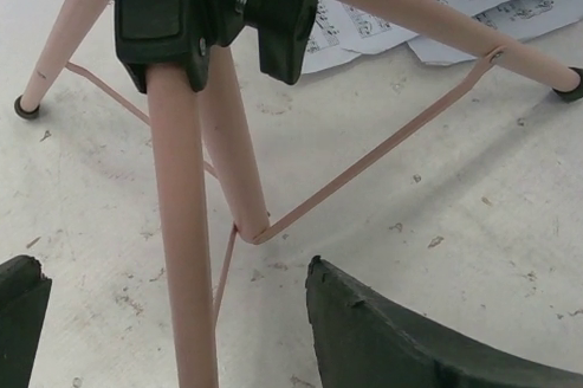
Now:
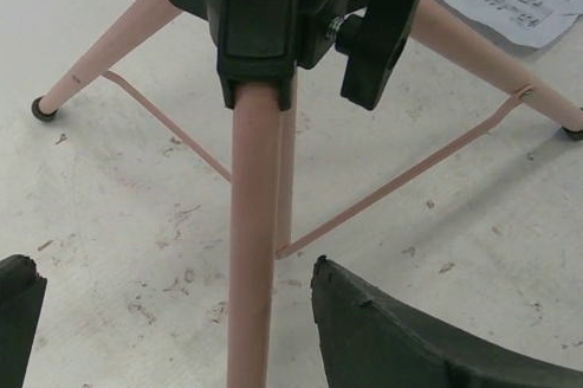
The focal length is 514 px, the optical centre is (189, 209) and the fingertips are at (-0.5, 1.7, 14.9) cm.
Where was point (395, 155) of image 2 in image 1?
[380, 129]
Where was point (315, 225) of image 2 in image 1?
[295, 205]
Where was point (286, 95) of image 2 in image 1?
[195, 75]
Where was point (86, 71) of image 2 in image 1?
[49, 66]
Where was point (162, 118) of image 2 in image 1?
[130, 108]
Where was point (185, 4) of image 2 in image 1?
out of view
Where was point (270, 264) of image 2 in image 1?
[207, 245]
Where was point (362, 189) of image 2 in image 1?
[346, 167]
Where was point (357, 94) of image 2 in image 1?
[275, 68]
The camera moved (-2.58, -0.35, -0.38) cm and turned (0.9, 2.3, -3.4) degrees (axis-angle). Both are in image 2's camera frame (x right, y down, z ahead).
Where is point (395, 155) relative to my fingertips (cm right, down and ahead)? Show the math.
Same point in image 1: (380, 129)
Lens distortion: small
With the camera's turn undone = (380, 129) rotated by (-0.9, -2.3, 3.4) degrees = (361, 149)
Disparity in x = 361 - 395 = -34 px
Pixels from centre = 361 - 189 = 172 px
Depth = (focal length * move right - pixels from centre * move ahead) / disparity = (514 * (-2.58) - 172 * (-0.38)) / (-34) = (-1326.12 - (-65.36)) / (-34) = -1260.76 / (-34) = 37.1 cm
Right of the camera = (x - centre x) * depth / focal length = (395 - 189) * 37.1 / 514 = 14.9 cm
Down from the camera = (y - centre y) * depth / focal length = (155 - 209) * 37.1 / 514 = -3.9 cm
From the fingertips = (right, down, depth) - fingertips = (14.9, -3.9, 37.1) - (-0.5, 1.7, 14.9) = (15.4, -5.6, 22.2) cm
Is that point where the fingertips would close? no
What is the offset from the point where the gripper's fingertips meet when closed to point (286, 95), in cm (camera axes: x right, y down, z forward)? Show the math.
Same point in image 1: (195, 75)
Lens distortion: small
With the camera's turn undone = (195, 75) rotated by (-0.9, -2.3, 3.4) degrees = (182, 84)
Disparity in x = 182 - 286 = -104 px
Pixels from centre = 182 - 189 = -7 px
Depth = (focal length * move right - pixels from centre * move ahead) / disparity = (514 * (-2.58) - (-7) * (-0.38)) / (-104) = (-1326.12 - 2.66) / (-104) = -1328.78 / (-104) = 12.8 cm
Right of the camera = (x - centre x) * depth / focal length = (286 - 189) * 12.8 / 514 = 2.4 cm
Down from the camera = (y - centre y) * depth / focal length = (95 - 209) * 12.8 / 514 = -2.8 cm
From the fingertips = (right, down, depth) - fingertips = (2.4, -2.8, 12.8) - (-0.5, 1.7, 14.9) = (2.9, -4.5, -2.1) cm
Is that point where the fingertips would close? no
